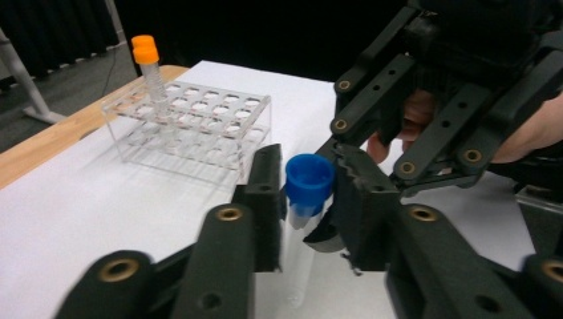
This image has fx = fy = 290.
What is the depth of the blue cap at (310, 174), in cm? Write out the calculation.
Actual span ~ 1.7 cm
Edge pixels: (310, 154), (310, 206)
Apparent span = 206 - 154 = 52 px
Depth = focal length * actual span / apparent span = 290 * 1.7 / 52 = 9.5 cm
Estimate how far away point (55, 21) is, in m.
1.86
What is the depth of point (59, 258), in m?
0.24
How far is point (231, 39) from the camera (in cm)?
114.0
